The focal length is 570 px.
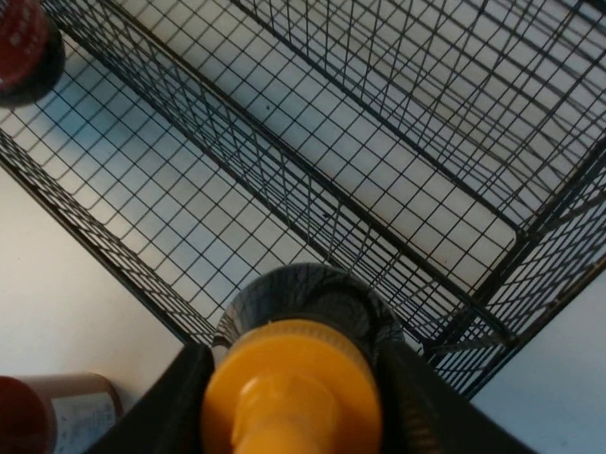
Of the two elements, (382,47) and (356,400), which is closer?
(356,400)

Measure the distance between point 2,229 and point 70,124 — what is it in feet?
0.265

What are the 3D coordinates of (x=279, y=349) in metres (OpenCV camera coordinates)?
(-0.004, 0.020, 0.093)

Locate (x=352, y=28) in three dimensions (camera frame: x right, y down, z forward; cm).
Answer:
(3.1, -12.7, 37.2)

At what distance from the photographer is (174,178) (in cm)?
36.1

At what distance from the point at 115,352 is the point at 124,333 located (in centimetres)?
1.2

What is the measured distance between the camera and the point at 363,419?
9.2 cm

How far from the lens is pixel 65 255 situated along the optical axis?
0.355m

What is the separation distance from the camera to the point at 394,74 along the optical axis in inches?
14.30

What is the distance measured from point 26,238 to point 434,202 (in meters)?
0.256

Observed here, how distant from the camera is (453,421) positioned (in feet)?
0.275

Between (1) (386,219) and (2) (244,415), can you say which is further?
(1) (386,219)

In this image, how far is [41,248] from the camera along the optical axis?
357mm

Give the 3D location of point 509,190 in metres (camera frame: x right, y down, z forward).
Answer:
(0.120, -0.021, 0.343)

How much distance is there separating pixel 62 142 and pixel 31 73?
0.239 feet

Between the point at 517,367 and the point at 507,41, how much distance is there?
0.191 metres

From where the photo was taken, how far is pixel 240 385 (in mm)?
93

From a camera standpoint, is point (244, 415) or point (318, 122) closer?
point (244, 415)

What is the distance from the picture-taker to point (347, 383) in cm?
9.2

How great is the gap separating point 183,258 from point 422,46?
0.651 ft

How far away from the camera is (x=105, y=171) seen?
36.5 centimetres
